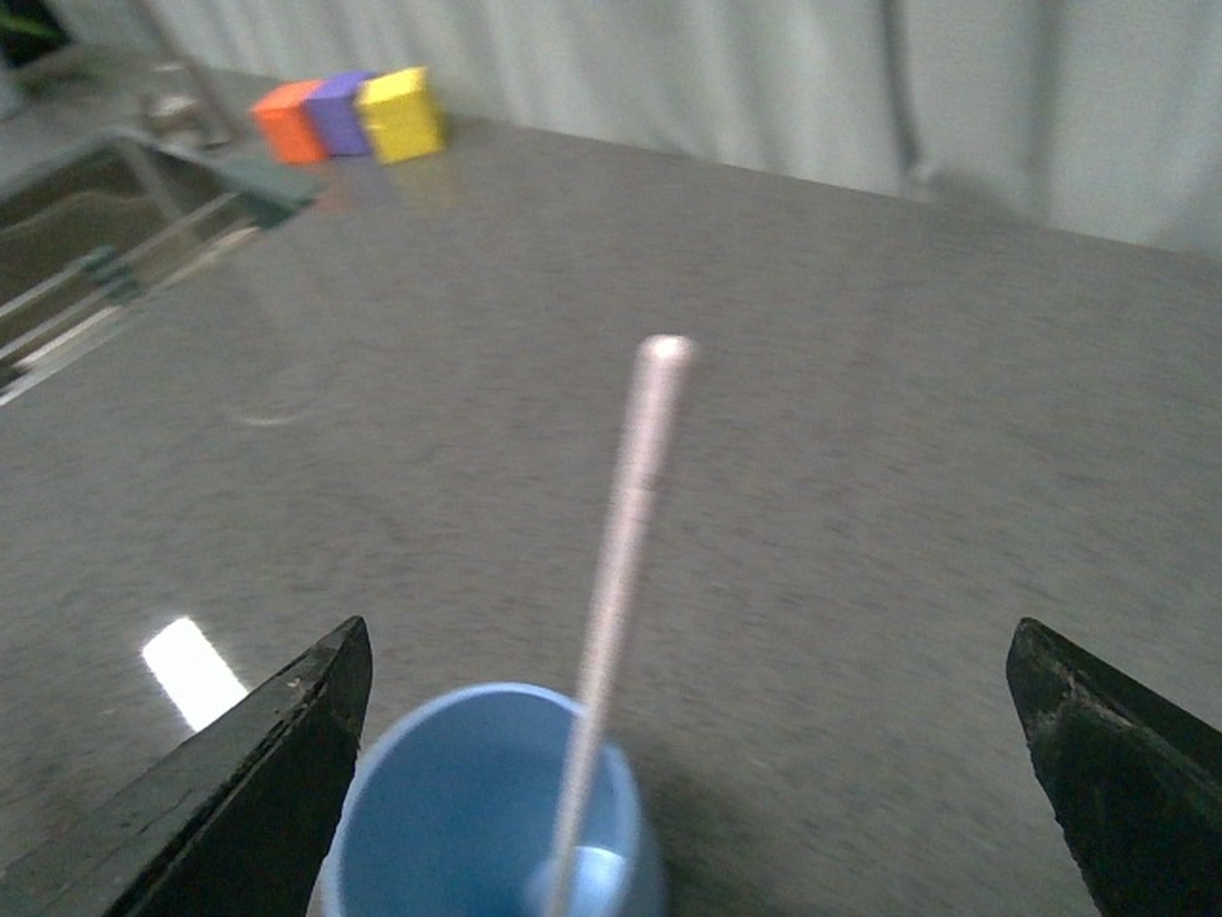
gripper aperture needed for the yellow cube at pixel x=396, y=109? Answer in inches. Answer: about 2.7in
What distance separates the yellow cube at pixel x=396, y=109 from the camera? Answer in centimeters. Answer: about 71.6cm
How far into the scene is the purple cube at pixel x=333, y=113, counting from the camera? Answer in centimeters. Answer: about 75.6cm
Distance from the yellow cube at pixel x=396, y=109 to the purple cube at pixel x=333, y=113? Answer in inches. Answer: about 3.4in
